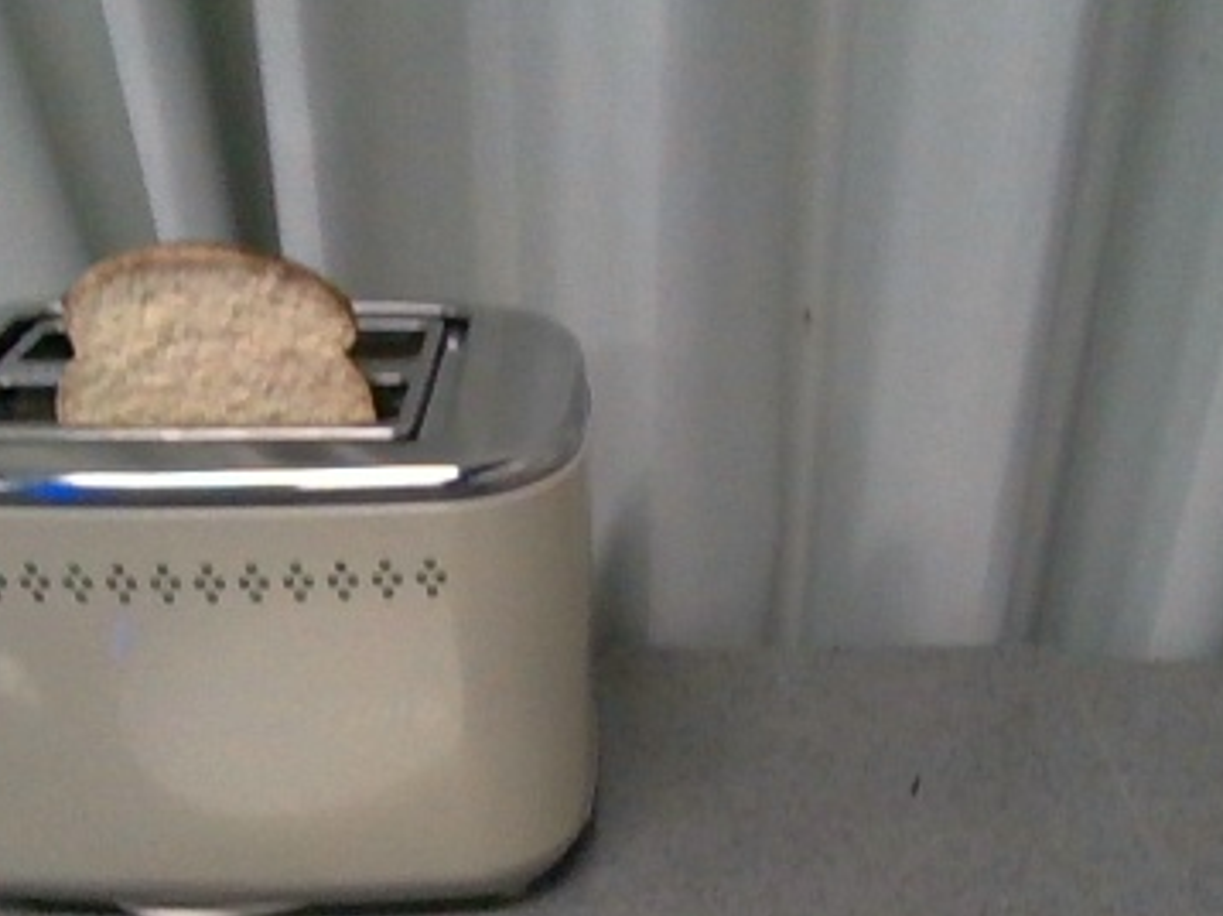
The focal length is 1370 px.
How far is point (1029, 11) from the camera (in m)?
0.501
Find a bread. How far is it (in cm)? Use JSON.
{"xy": [193, 336], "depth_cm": 42.9}
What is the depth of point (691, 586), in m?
0.666
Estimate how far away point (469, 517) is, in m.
0.404
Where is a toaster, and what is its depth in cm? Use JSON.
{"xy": [193, 671], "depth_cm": 42.9}
